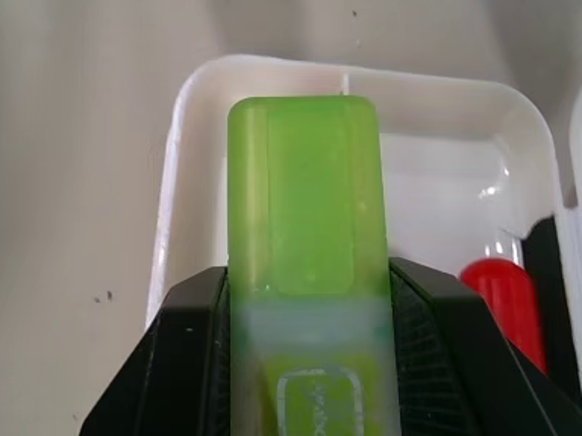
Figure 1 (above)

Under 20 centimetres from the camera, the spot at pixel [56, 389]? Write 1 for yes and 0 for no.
1
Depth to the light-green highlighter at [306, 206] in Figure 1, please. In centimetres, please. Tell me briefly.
Maybe 8.9 centimetres.
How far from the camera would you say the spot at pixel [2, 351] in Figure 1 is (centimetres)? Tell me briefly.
Estimated at 12.5 centimetres.
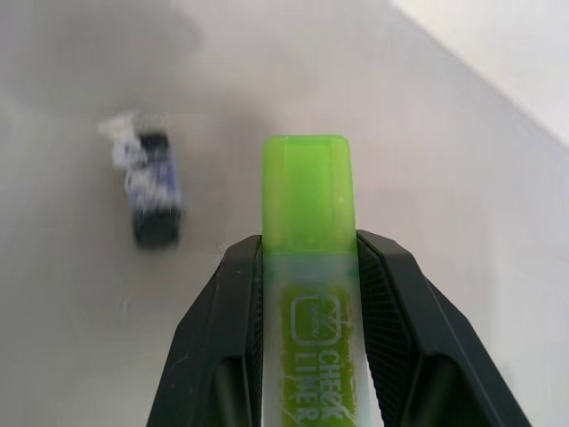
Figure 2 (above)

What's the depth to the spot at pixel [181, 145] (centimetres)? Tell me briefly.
14.4 centimetres, roughly.
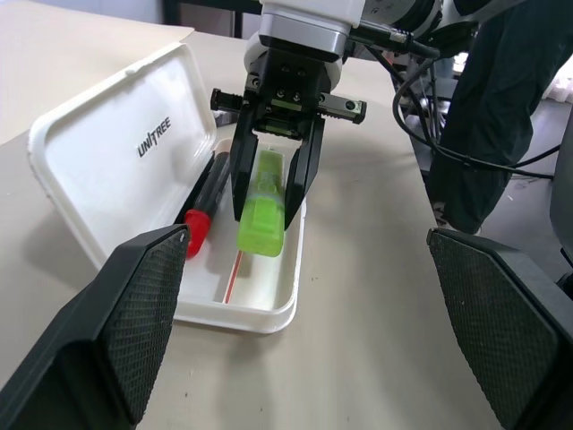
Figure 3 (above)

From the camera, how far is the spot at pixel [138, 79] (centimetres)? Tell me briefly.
Somewhere near 20.1 centimetres.
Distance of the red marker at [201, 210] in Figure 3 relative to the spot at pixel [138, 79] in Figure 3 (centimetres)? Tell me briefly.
roughly 8.4 centimetres
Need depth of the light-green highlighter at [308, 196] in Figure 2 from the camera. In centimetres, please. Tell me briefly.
Around 8.8 centimetres.
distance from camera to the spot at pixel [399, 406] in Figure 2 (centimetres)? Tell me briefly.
6.2 centimetres or so.
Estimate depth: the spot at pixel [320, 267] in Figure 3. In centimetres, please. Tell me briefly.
Close to 21.4 centimetres.
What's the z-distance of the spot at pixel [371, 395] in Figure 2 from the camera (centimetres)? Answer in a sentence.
The spot at pixel [371, 395] in Figure 2 sits about 7.5 centimetres away.
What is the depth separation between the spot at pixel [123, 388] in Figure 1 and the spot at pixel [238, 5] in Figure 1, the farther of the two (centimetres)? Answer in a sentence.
That's about 9.9 centimetres.
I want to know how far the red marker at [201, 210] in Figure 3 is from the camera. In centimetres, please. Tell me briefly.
Close to 22.4 centimetres.
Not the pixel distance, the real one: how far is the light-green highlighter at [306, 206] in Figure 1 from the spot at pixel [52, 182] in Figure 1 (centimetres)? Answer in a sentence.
That's roughly 7.8 centimetres.
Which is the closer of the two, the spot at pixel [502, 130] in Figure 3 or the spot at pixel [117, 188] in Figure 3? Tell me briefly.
Closer: the spot at pixel [117, 188] in Figure 3
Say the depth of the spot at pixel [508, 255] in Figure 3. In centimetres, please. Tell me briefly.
Looks like 7.3 centimetres.
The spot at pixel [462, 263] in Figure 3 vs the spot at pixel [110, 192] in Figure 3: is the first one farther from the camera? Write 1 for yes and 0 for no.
0
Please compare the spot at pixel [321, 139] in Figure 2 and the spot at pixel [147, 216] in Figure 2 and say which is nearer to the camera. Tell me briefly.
The spot at pixel [321, 139] in Figure 2, I think.
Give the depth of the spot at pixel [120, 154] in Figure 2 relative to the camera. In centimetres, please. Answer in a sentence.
It's roughly 13.6 centimetres from the lens.
